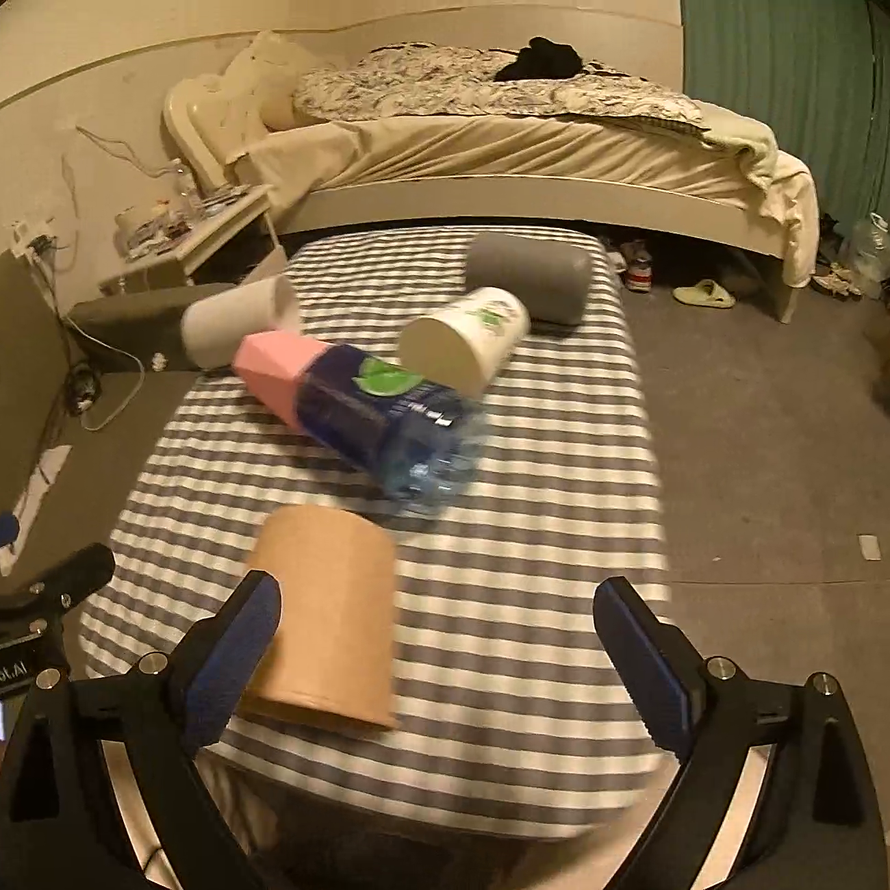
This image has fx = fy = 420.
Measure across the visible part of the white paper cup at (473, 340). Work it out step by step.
True size ≈ 5.8 cm
Endpoints: (431, 310), (504, 363)
Size in the image = √((504 − 431)² + (363 − 310)²) = 90 px
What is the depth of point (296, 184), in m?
1.09
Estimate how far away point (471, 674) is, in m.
0.19
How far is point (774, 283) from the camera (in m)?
1.07
